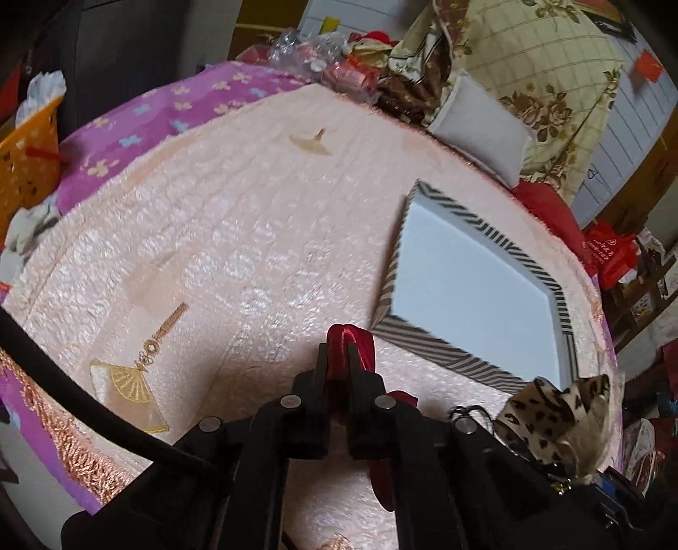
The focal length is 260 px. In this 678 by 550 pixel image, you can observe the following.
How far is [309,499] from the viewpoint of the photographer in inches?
4.96

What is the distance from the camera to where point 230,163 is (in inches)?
10.69

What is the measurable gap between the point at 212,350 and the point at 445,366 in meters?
0.193

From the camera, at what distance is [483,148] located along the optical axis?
2.394ft

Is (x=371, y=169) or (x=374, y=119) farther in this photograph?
(x=374, y=119)

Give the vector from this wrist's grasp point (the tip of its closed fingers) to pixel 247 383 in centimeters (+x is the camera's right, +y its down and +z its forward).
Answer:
(-6.1, 3.3, 2.8)

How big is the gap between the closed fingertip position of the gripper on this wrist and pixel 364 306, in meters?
0.098

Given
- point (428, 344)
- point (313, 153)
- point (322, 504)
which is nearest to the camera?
point (322, 504)

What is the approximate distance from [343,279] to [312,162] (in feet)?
0.621

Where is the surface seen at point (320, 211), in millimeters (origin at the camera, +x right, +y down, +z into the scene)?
(-20, -79, 274)

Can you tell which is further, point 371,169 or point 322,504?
point 371,169

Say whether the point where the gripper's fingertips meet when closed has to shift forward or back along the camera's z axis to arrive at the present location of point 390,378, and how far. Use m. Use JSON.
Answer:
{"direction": "forward", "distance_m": 0.064}

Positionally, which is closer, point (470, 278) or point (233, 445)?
point (233, 445)

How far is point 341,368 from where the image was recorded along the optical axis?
0.106 meters

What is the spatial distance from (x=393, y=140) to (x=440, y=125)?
1.447ft

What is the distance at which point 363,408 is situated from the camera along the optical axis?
3.01 inches

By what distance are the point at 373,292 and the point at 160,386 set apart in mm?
192

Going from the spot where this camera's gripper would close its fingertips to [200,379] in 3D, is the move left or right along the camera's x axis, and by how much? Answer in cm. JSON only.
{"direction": "left", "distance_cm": 9.2}

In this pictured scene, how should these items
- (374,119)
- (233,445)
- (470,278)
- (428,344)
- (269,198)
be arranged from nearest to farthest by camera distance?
(233,445) → (428,344) → (269,198) → (470,278) → (374,119)

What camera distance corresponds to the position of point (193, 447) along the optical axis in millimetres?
54

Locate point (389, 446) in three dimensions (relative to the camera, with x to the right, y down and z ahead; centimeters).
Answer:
(1.4, 4.8, 6.4)

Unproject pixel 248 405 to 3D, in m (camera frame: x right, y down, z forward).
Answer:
(-0.060, 0.080, 0.150)

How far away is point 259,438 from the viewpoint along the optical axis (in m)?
0.061

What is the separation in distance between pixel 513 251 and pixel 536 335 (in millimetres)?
133

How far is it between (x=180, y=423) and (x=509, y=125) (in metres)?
1.222

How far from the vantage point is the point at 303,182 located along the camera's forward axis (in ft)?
0.959

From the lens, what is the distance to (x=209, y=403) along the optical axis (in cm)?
14.2
